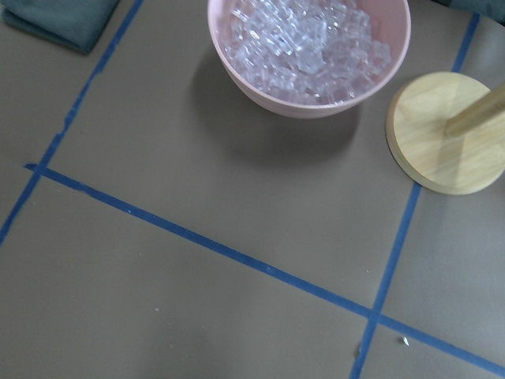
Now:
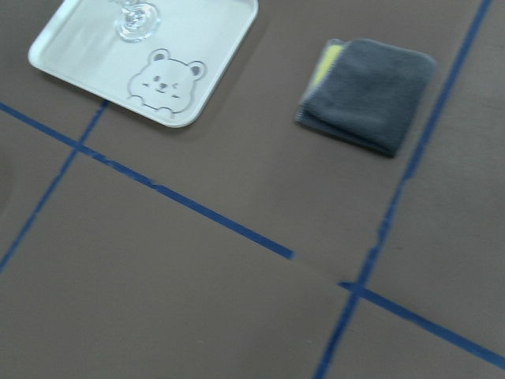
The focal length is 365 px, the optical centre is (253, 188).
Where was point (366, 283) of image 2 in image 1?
[49, 164]
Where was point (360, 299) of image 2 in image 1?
[42, 177]
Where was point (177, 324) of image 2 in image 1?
out of view
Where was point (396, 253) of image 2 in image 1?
[78, 137]
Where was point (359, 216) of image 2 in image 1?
[50, 107]
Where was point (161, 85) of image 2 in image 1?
out of view
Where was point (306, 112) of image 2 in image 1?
[6, 9]
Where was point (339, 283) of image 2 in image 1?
[25, 165]
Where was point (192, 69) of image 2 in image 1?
out of view
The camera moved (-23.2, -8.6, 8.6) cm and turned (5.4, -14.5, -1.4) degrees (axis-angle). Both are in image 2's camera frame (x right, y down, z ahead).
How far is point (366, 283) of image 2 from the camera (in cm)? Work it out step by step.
Match in image 1: (49, 164)
Lens distortion: small
Corrected for the turn = (49, 164) rotated by (-5.4, 14.5, 1.4) degrees = (158, 196)
Parallax in x = 158 - 366 = -208 px
Pixels from centre = 158 - 253 = -95 px
Depth = (focal length × move right - pixels from centre × move ahead) / parallax = (365 × (-23.2) - (-95) × 8.6) / (-208) = (-8468 - (-817)) / (-208) = -7651 / (-208) = 36.8 cm
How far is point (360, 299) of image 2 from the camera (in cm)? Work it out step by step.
Match in image 1: (42, 177)
Lens distortion: small
Corrected for the turn = (42, 177) rotated by (-5.4, 14.5, 1.4) degrees = (151, 207)
Parallax in x = 151 - 360 = -209 px
Pixels from centre = 151 - 253 = -102 px
Depth = (focal length × move right - pixels from centre × move ahead) / parallax = (365 × (-23.2) - (-102) × 8.6) / (-209) = (-8468 - (-877.2)) / (-209) = -7590.8 / (-209) = 36.3 cm
